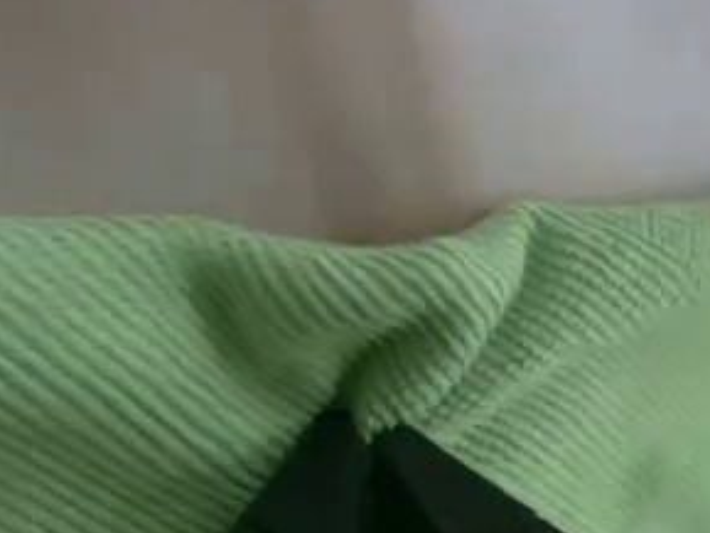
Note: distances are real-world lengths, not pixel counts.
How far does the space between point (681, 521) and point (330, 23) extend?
0.11 metres

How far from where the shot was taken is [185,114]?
0.09 metres

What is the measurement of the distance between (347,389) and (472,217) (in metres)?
0.03

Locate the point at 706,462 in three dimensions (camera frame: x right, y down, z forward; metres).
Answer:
(0.062, 0.035, 0.143)

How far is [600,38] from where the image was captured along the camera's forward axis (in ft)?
0.38

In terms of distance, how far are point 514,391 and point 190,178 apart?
5.6cm

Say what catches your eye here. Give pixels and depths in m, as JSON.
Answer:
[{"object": "green towel", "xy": [426, 330], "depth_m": 0.103}]

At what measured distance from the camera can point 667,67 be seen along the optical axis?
0.410 ft

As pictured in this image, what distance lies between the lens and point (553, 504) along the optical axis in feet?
0.41

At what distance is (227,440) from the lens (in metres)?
0.10

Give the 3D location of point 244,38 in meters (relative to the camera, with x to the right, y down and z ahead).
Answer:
(-0.012, -0.025, 0.089)

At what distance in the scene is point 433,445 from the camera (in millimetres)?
93

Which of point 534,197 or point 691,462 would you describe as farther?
point 691,462

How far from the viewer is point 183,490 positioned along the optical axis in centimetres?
9.5

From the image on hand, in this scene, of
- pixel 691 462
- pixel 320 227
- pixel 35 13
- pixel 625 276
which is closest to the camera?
pixel 35 13

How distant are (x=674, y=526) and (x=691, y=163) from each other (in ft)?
0.21

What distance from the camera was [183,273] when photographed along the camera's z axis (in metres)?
0.09

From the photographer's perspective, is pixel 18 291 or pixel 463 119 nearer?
pixel 18 291
